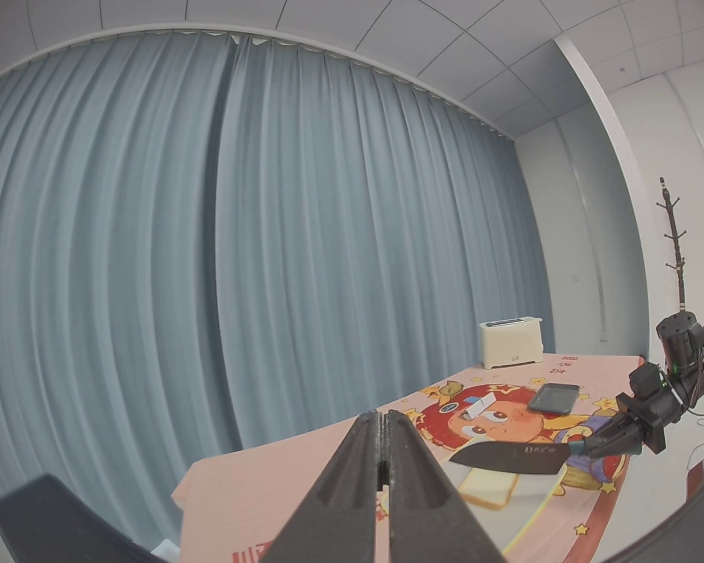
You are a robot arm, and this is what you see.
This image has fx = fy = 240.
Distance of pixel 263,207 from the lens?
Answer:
105.4 cm
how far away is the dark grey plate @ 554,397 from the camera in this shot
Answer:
44.3 cm
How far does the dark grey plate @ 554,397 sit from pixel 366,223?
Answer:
114.9 cm
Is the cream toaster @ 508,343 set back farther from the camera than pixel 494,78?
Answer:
nope
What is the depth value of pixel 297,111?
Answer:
121.2 cm
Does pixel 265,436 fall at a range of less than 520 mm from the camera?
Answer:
nope
